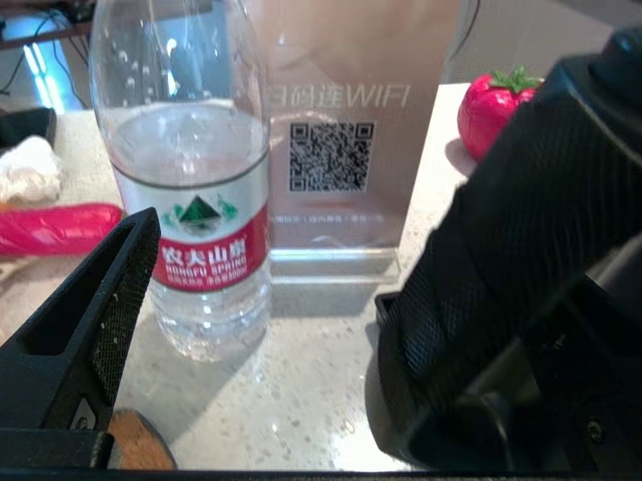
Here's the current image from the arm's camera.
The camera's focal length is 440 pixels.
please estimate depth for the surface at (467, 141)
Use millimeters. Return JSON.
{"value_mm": 384}
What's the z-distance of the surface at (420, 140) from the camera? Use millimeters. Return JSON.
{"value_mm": 240}
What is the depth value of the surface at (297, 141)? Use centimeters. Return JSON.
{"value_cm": 23.2}
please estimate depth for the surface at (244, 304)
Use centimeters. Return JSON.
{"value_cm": 20.8}
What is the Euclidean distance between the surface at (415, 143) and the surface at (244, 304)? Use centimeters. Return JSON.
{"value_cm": 12.6}
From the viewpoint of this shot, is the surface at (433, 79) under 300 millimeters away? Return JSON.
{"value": true}
